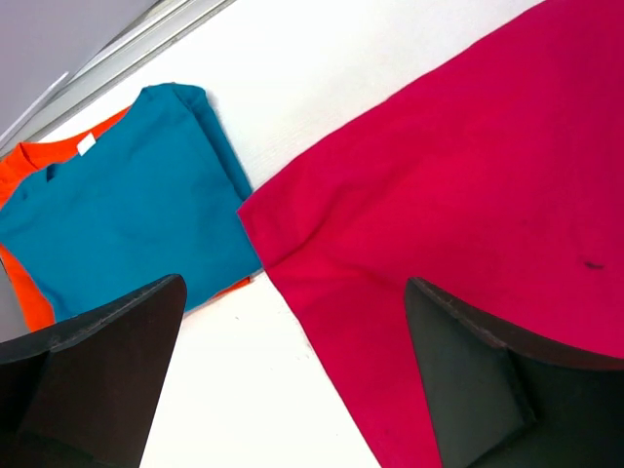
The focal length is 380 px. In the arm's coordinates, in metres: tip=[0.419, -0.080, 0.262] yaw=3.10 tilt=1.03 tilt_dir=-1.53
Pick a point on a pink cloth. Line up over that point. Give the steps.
Pink cloth: pixel (478, 184)
Going straight down, the gripper lands at: (335, 289)
Gap right in the image ≈ 0.137 m
Gap up in the image ≈ 0.100 m
Image right, in the arm's axes = (cos(yaw), sin(yaw)) = (cos(3.10), sin(3.10)) = (-0.999, 0.042)
Image up, in the arm's axes = (-sin(yaw), cos(yaw)) = (-0.042, -0.999)
Move = gap right · image right + gap up · image up = 0.137 · (-0.999, 0.042) + 0.100 · (-0.042, -0.999) = (-0.141, -0.094) m
New position = tip + move = (0.419, -0.080) + (-0.141, -0.094) = (0.278, -0.174) m
Distance to move = √((-0.141)² + (-0.094)²) = 0.169 m
Lined up to begin with (within 0.02 m)? 0.169 ≥ 0.02, so no
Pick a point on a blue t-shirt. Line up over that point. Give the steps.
Blue t-shirt: pixel (139, 210)
Going straight down, the gripper lands at: (335, 289)
Gap right in the image ≈ -0.188 m
Gap up in the image ≈ 0.075 m
Image right, in the arm's axes = (cos(yaw), sin(yaw)) = (cos(3.10), sin(3.10)) = (-0.999, 0.042)
Image up, in the arm's axes = (-sin(yaw), cos(yaw)) = (-0.042, -0.999)
Move = gap right · image right + gap up · image up = -0.188 · (-0.999, 0.042) + 0.075 · (-0.042, -0.999) = (0.185, -0.083) m
New position = tip + move = (0.419, -0.080) + (0.185, -0.083) = (0.604, -0.163) m
Distance to move = √(0.185² + (-0.083)²) = 0.203 m
Lined up to begin with (within 0.02 m)? 0.203 ≥ 0.02, so no
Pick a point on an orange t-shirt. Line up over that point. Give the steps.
Orange t-shirt: pixel (29, 158)
Going straight down, the gripper lands at: (335, 289)
Gap right in the image ≈ -0.355 m
Gap up in the image ≈ 0.148 m
Image right, in the arm's axes = (cos(yaw), sin(yaw)) = (cos(3.10), sin(3.10)) = (-0.999, 0.042)
Image up, in the arm's axes = (-sin(yaw), cos(yaw)) = (-0.042, -0.999)
Move = gap right · image right + gap up · image up = -0.355 · (-0.999, 0.042) + 0.148 · (-0.042, -0.999) = (0.348, -0.163) m
New position = tip + move = (0.419, -0.080) + (0.348, -0.163) = (0.767, -0.243) m
Distance to move = √(0.348² + (-0.163)²) = 0.384 m
Lined up to begin with (within 0.02 m)? 0.384 ≥ 0.02, so no
